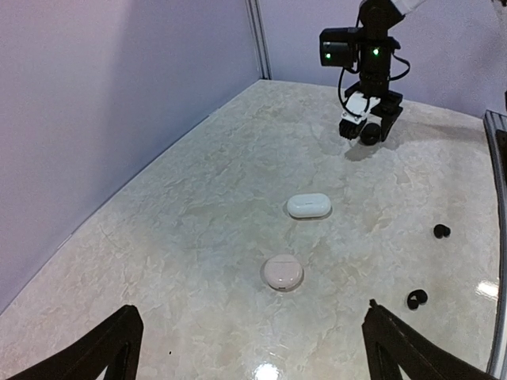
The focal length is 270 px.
Which way must the black earbud at <417, 297> move to reach the white charging case at <303, 205>, left or right?
=> left
Is the white charging case at <303, 205> too wide relative to a 0.01 m gripper opening? (yes/no)
=> yes
To be placed on the white charging case at <303, 205>, does the black earbud at <417, 297> have to go down or up in the frame?
=> up
Seen from the camera, does the white charging case at <303, 205> appear farther or closer than the black earbud at <417, 297>?
=> farther
